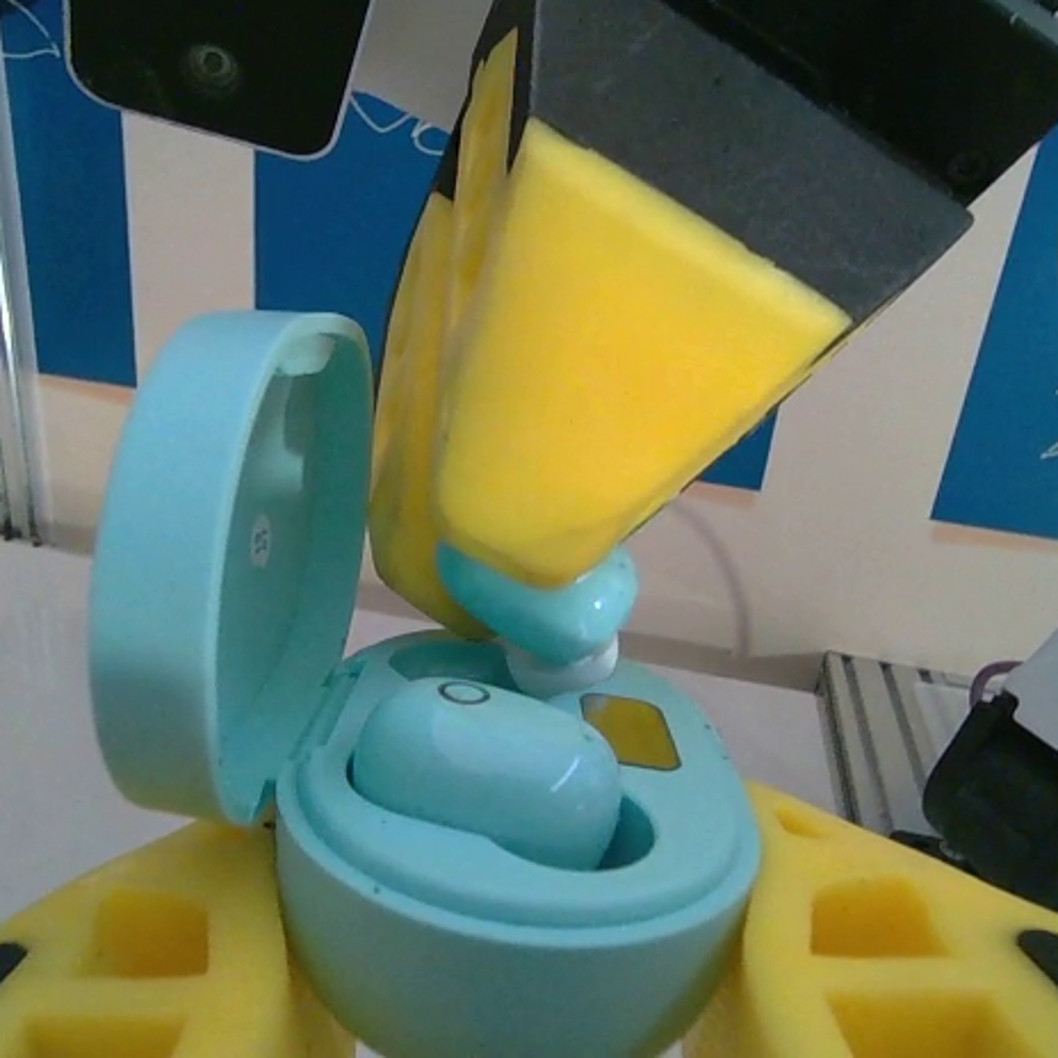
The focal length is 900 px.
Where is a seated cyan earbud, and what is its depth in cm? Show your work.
Location: (495, 762)
Endpoints: (369, 721), (618, 810)
Apparent size = √((618 - 369)² + (810 - 721)²) = 264 px
True size ≈ 2.0 cm
Distance = focal length × true size / apparent size = 900 × 2.0 / 264 = 6.8 cm
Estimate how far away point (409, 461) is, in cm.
9.5
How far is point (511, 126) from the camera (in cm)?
8.1
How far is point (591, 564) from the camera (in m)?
0.08
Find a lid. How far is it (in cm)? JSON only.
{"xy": [247, 669], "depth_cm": 8.1}
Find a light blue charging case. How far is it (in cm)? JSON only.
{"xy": [445, 945], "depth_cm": 5.8}
